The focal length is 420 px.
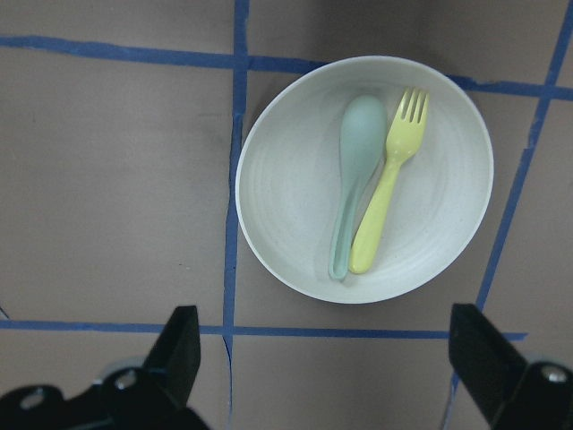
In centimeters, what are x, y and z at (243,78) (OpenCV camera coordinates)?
(-3.7, -9.8, 30.3)

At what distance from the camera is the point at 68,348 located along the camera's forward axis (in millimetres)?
379

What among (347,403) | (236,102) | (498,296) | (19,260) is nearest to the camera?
(236,102)

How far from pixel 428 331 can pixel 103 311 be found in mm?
305

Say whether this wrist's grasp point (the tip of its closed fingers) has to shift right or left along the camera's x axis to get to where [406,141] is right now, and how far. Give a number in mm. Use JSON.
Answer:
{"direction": "right", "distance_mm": 73}

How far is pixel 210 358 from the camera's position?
0.399 metres

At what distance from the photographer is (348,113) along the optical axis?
1.037 feet

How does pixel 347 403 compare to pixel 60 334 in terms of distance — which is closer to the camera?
pixel 60 334

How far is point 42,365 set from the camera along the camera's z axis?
384 mm

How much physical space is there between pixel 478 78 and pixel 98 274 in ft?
1.130

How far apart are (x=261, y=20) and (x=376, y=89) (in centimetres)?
9.6

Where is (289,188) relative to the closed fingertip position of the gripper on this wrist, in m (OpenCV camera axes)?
(-0.015, -0.059, 0.181)

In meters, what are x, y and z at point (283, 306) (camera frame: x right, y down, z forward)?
(-0.010, 0.086, 0.385)

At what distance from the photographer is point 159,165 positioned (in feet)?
1.056

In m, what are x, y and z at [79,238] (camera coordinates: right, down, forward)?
(-0.174, 0.020, 0.339)

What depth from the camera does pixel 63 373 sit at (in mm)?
390

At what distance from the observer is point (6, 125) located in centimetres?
30.0

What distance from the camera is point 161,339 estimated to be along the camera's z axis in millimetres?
119

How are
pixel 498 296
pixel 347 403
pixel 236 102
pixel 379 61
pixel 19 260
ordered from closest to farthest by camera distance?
pixel 379 61, pixel 236 102, pixel 19 260, pixel 498 296, pixel 347 403

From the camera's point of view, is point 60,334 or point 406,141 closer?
point 406,141

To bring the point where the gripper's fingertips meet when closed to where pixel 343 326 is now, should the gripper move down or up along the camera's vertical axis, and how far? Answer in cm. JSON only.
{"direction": "down", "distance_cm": 6.9}

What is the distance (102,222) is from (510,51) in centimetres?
34.2

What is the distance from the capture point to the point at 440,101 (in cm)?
31.3

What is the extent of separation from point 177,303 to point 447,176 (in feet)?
0.841

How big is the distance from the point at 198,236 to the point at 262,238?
0.054m

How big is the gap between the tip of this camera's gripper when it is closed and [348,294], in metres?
0.212

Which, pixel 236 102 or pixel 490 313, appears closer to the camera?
pixel 236 102
